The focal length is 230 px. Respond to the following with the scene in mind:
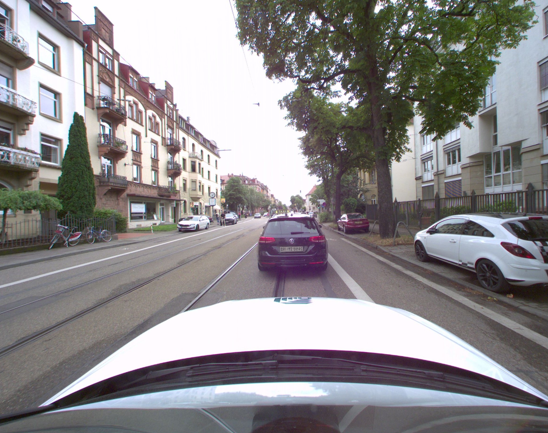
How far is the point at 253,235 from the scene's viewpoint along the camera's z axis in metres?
15.5

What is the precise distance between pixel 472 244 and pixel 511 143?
16.0 metres

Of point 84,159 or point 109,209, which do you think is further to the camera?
point 109,209

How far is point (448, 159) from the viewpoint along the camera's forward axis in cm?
2021

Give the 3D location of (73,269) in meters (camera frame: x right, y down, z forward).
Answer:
(-6.09, 1.58, 7.51)

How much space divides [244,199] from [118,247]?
2485 inches

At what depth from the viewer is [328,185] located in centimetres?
3081

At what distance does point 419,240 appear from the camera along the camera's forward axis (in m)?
6.74

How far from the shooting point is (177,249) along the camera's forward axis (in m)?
10.4

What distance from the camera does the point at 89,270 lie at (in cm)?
723

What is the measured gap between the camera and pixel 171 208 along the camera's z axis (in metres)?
34.8

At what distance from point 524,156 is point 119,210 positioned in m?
33.1

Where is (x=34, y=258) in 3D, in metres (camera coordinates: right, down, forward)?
(-9.09, 1.56, 9.48)

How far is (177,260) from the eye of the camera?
790 centimetres

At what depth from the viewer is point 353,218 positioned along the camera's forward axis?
609 inches

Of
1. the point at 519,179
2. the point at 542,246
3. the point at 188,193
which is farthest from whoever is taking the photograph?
the point at 188,193

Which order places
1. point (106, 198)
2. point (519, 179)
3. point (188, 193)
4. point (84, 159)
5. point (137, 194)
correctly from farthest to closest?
point (188, 193) → point (137, 194) → point (106, 198) → point (519, 179) → point (84, 159)

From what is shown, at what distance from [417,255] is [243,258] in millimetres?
5540

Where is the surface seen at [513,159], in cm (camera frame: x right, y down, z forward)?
(1760, -413, 1553)

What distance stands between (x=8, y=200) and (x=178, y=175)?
82.6 ft

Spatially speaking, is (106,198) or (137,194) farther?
(137,194)

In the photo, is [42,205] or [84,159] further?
[84,159]

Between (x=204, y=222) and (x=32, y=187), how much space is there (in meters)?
12.0
